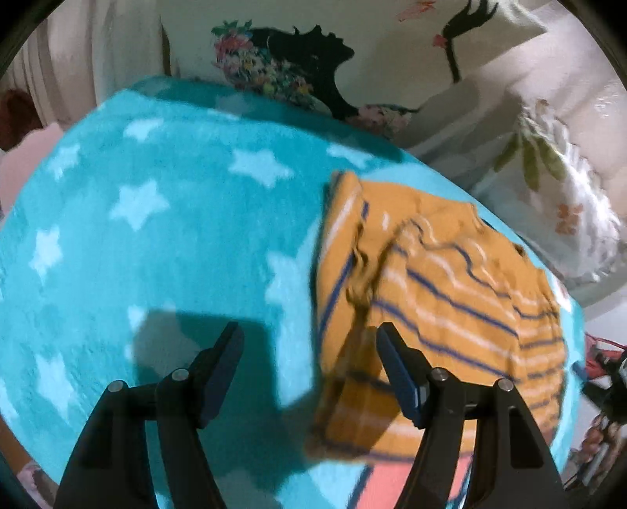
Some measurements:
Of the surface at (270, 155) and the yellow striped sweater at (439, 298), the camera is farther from the surface at (270, 155).
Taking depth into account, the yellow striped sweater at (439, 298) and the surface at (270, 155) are twenty centimetres apart.
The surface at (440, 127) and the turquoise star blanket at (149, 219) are thirty-eight centimetres apart.
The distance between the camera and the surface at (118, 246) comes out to fourteen centimetres.
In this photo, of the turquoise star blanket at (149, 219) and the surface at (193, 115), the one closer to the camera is the turquoise star blanket at (149, 219).
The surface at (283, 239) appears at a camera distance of eighteen centimetres.
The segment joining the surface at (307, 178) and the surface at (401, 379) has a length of nineteen centimetres.
